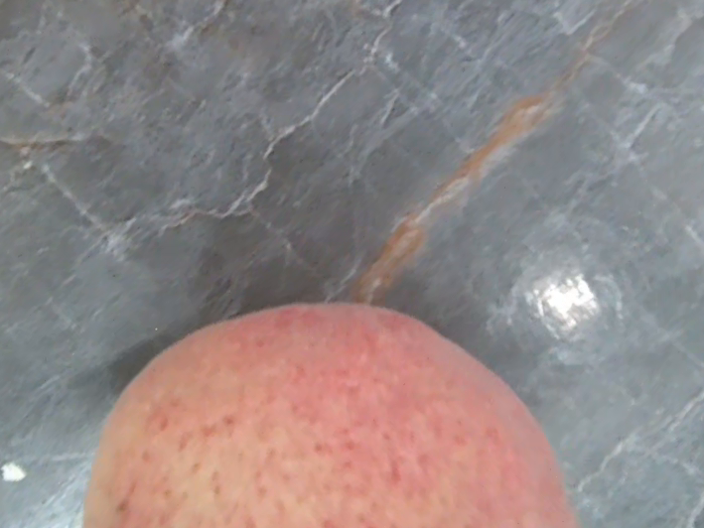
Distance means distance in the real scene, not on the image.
**Question:** How far off is the spot at pixel <109, 44> from the spot at pixel <480, 1>?
**Answer:** 7.1 centimetres

**Question:** How far off is the spot at pixel <282, 7> from the spot at pixel <392, 12>?
**Answer:** 2.1 centimetres

**Question:** How far off is the spot at pixel <273, 195> from the spot at pixel <1, 15>?
**Answer:** 6.0 centimetres

**Question:** Tell me if the spot at pixel <273, 195> is beyond 9.8 centimetres from the camera. (Y/N)
**Answer:** Y

**Question:** Tell me the distance from the camera to the spot at pixel <193, 26>.
**Answer:** 12.2 centimetres

**Question:** Estimate the camera's range to the spot at pixel <109, 44>.
**Answer:** 12.2 centimetres

**Question:** What depth would a depth sensor at the camera report for the spot at pixel <392, 12>?
**Answer:** 12.3 centimetres

